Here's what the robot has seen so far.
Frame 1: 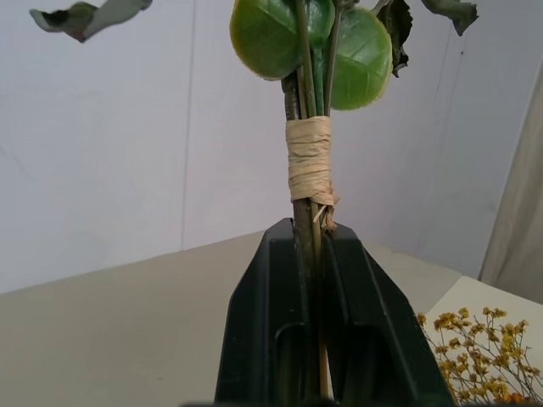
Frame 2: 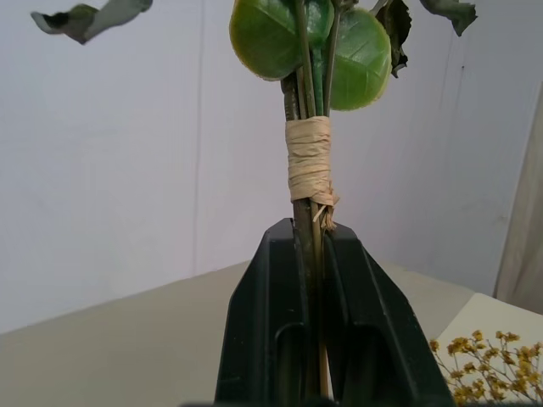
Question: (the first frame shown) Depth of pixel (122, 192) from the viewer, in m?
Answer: roughly 0.515 m

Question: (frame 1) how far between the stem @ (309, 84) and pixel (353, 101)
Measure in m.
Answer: roughly 0.018 m

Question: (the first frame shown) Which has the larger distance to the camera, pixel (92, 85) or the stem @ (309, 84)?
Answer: pixel (92, 85)

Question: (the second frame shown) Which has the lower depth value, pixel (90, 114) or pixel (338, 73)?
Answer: pixel (338, 73)

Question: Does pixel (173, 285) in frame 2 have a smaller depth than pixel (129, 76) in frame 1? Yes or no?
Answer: no

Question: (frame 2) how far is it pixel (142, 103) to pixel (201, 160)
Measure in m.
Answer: roughly 0.139 m

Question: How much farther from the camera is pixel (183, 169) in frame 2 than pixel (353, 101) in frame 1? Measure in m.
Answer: 0.476 m

